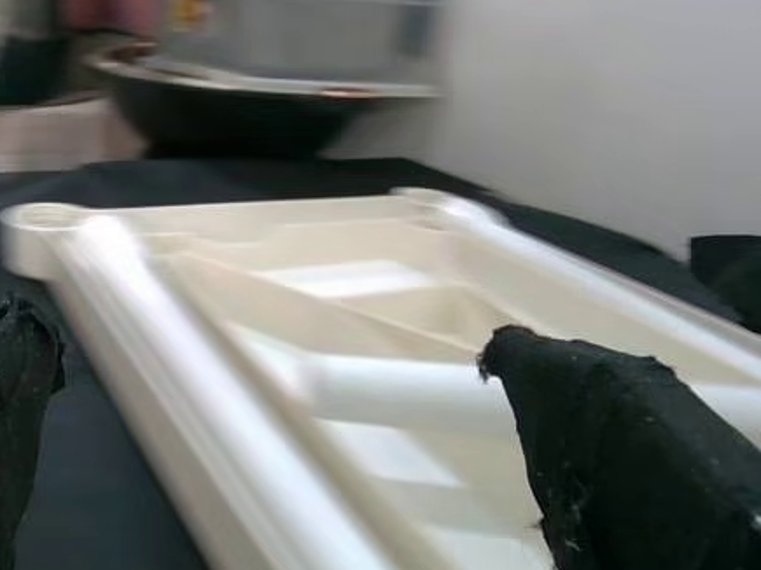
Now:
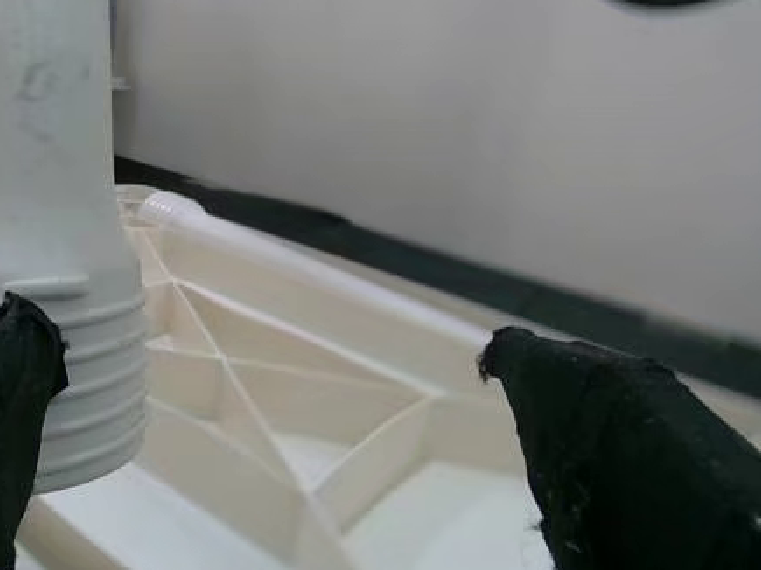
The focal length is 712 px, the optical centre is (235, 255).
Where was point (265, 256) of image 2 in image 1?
[563, 273]
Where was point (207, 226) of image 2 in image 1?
[500, 236]
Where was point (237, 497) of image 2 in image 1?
[508, 491]
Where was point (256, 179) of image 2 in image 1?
[561, 196]
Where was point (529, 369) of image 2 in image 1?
on the gripper
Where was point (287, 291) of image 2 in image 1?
[584, 312]
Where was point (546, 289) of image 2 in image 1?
out of view
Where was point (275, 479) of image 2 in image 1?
hidden
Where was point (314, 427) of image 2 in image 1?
hidden
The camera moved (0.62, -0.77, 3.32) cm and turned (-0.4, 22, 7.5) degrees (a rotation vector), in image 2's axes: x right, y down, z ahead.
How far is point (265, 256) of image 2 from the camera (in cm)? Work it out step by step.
In image 1: (563, 273)
Lens distortion: small
Without the rotation = (563, 273) rotated by (0.4, -22, -7.5) degrees = (269, 245)
Disparity in y = 245 − 256 = -11 px
Pixels from centre = 245 − 255 = -10 px
Depth = (focal length × move down − pixels from centre × move ahead) / disparity = (712 × (-0.77) − (-10) × 3.32) / (-11) = (-548.24 − (-33.2)) / (-11) = -515.04 / (-11) = 46.8 cm
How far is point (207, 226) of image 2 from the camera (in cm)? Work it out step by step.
In image 1: (500, 236)
Lens distortion: small
Without the rotation = (500, 236) rotated by (0.4, -22, -7.5) degrees = (211, 217)
Disparity in y = 217 − 226 = -9 px, too small to triangulate
Depth ≈ 51.4 cm
